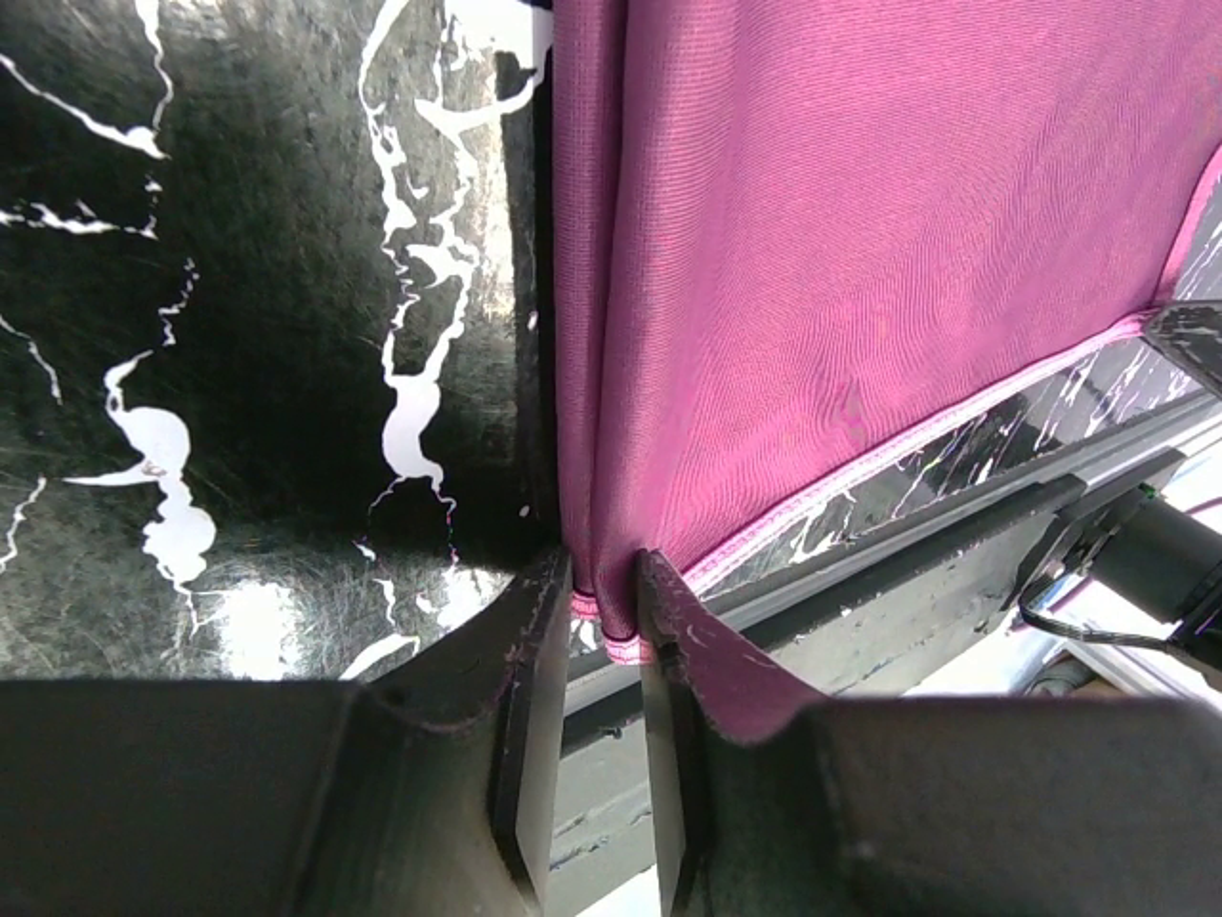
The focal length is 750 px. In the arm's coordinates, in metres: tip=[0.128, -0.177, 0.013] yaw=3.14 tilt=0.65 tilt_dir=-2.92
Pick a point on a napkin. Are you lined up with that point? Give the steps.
Napkin: at (860, 249)
Going straight down, the gripper lands at: (604, 562)
Gap right in the picture: about 0.067 m
Gap up in the picture: about 0.047 m
Picture right, in the arm's axes = (cos(yaw), sin(yaw)) = (cos(3.14), sin(3.14)) = (-1.000, 0.002)
Picture up, in the arm's axes = (-sin(yaw), cos(yaw)) = (-0.002, -1.000)
Move = gap right * picture right + gap up * picture up = 0.067 * (-1.000, 0.002) + 0.047 * (-0.002, -1.000) = (-0.067, -0.047) m
New position = tip + move = (0.128, -0.177) + (-0.067, -0.047) = (0.061, -0.224) m
Length of the move = sqrt((-0.067)^2 + (-0.047)^2) = 0.082 m
Lined up (within 0.02 m)? 0.082 >= 0.02, so no
